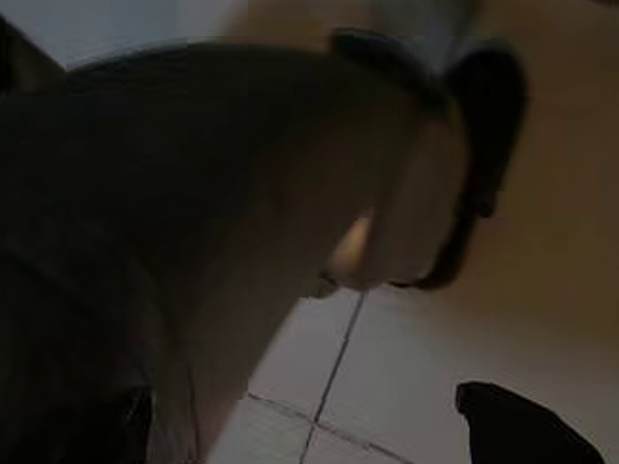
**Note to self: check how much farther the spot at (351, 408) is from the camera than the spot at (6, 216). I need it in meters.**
Looks like 0.570 meters.

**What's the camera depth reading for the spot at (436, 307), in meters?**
Estimated at 0.641 meters.

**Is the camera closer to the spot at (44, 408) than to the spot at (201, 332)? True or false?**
True

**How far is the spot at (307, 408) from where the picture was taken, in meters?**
0.698 meters from the camera.

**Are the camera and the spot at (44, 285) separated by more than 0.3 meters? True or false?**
False

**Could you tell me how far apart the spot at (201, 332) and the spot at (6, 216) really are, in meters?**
About 0.041 meters, straight-line.

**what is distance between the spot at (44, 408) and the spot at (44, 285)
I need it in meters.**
Best guess: 0.019 meters.

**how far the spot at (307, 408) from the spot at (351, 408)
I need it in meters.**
I'd say 0.041 meters.

